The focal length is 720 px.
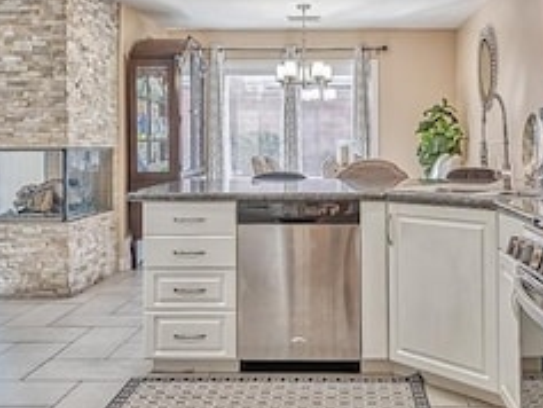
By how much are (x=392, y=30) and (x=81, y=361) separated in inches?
211

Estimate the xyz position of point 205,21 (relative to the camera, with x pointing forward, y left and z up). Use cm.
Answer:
(744, 68, 191)

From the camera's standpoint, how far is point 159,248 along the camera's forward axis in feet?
12.0

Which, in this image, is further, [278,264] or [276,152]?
[276,152]

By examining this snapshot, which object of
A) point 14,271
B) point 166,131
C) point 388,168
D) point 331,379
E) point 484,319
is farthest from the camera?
point 166,131

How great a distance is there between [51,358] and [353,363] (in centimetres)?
164

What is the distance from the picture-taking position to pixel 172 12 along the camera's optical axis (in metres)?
6.97

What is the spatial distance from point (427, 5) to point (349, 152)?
1766 millimetres

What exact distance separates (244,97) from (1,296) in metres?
3.64

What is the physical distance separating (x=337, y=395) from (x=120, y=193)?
3940mm

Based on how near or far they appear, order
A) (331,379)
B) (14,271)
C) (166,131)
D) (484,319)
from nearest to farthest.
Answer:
(484,319) < (331,379) < (14,271) < (166,131)

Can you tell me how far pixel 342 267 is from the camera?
3564mm

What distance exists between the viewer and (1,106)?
550cm

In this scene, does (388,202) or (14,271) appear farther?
(14,271)

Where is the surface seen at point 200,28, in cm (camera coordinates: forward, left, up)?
(790, 77, 195)

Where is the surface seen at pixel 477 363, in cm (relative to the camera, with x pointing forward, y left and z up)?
(308, -89, -67)

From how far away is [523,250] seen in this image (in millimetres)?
2162

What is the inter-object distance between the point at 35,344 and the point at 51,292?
131 cm

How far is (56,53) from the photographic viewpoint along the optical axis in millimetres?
5453

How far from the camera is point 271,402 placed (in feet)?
10.8

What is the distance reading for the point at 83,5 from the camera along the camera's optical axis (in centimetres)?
571

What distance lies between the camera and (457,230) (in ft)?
10.2

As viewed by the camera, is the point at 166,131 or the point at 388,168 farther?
the point at 166,131
